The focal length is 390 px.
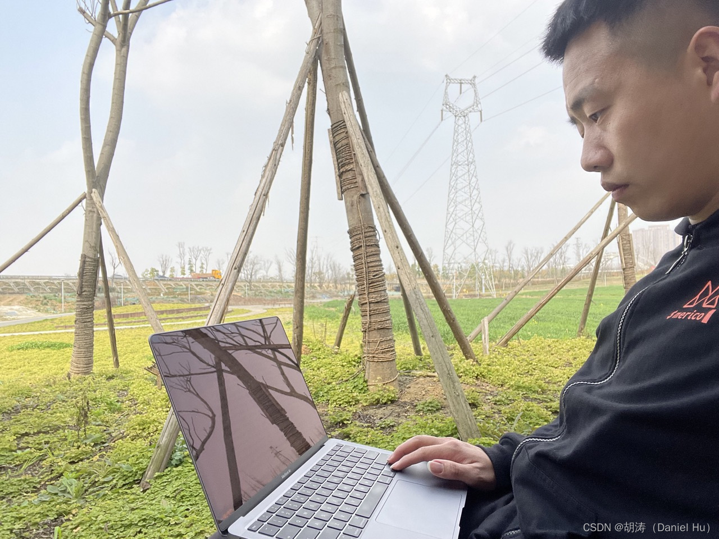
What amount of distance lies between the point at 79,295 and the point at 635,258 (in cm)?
566

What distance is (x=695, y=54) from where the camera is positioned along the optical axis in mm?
550

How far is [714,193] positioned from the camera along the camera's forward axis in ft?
1.95

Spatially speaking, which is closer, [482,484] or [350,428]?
[482,484]

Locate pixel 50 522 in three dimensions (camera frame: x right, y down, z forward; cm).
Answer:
(-119, 98, 149)

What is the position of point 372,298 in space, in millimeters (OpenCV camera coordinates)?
(95, 209, 2795)

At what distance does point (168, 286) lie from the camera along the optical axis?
4641mm

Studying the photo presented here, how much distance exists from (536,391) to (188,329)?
8.89 ft

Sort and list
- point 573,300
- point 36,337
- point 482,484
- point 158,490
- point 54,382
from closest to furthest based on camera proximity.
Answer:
point 482,484, point 158,490, point 54,382, point 36,337, point 573,300

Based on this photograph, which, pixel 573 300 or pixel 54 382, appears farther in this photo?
pixel 573 300

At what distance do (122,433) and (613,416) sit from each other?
2605 mm

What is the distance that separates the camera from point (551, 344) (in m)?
4.58

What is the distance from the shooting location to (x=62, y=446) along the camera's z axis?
2096 millimetres

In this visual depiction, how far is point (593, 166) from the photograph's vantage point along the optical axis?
64 cm

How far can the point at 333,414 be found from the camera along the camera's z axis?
2.33 meters

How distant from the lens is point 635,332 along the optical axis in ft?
2.15

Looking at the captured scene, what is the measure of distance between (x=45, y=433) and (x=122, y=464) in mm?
902

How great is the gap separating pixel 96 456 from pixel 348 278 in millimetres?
5183

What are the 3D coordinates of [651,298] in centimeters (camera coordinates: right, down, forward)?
(49, 5, 65)

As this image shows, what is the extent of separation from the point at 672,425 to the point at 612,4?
64cm

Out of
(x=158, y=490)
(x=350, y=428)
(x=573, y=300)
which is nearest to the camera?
(x=158, y=490)

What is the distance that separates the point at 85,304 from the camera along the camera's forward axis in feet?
12.1

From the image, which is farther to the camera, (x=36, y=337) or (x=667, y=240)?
(x=36, y=337)
